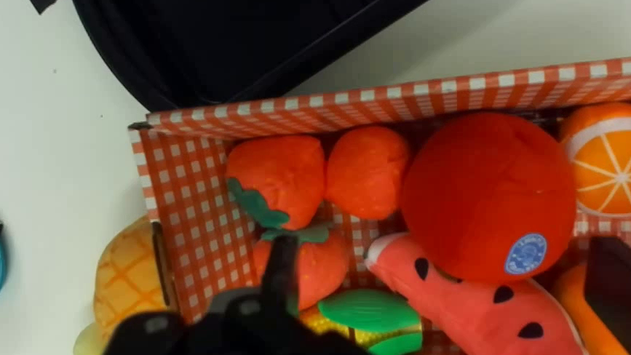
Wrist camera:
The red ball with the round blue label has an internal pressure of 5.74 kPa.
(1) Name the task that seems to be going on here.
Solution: Picking or packing toy food
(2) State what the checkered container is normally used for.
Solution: Holding or storing things
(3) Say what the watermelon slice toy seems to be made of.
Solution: It seems to be made of soft stuffed fabric.
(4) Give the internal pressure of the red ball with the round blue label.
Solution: 5.74 kPa
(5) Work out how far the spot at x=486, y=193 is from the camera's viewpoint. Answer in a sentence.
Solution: The estimated depth of the spot at x=486, y=193 from the camera is 21.9 cm.
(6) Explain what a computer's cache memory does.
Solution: It keeps frequently used data close to the processor so it can be accessed faster.
